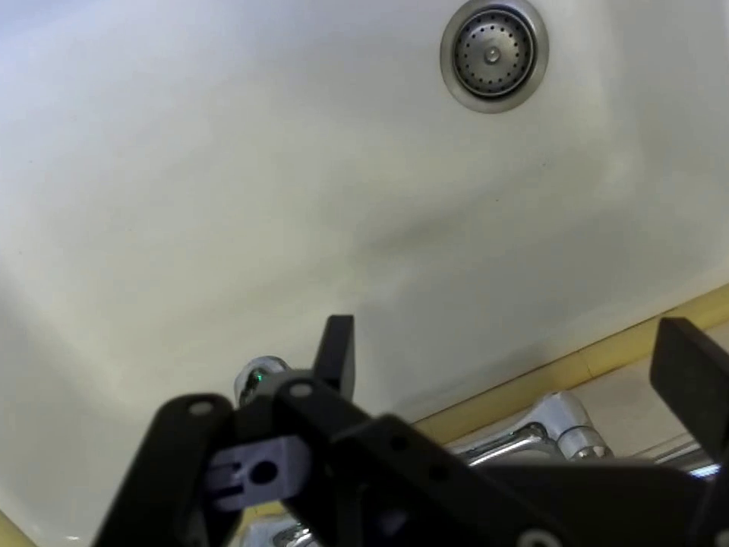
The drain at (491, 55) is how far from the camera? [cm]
54.8 cm
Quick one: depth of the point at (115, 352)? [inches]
24.8 in
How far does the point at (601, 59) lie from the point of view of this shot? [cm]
54.9 cm
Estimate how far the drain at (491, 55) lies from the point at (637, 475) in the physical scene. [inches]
20.8 in
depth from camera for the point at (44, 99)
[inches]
20.8 in
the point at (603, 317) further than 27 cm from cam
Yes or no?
Yes
